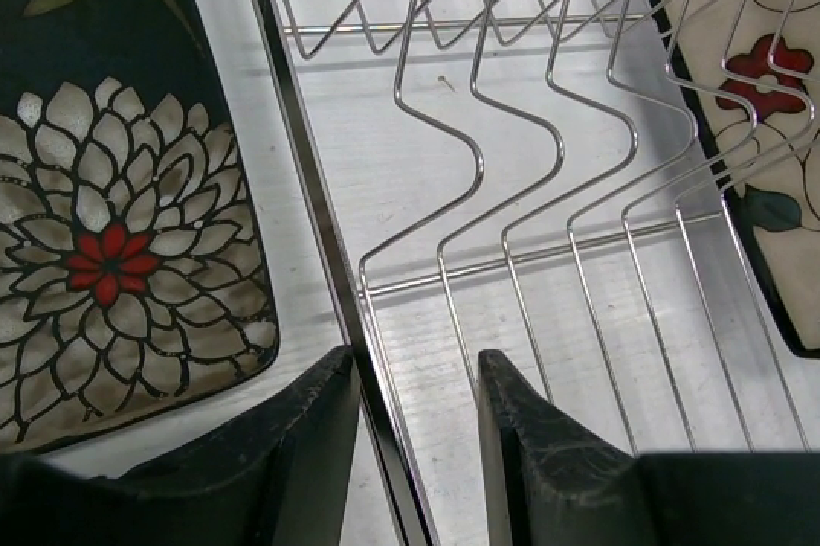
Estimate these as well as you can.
In this shot, the vertical image direction of the rack at pixel 509,180 with respect to the black floral square plate at pixel 119,304 is up.
The horizontal direction the rack at pixel 509,180 must move in the image to reach the black floral square plate at pixel 119,304 is left.
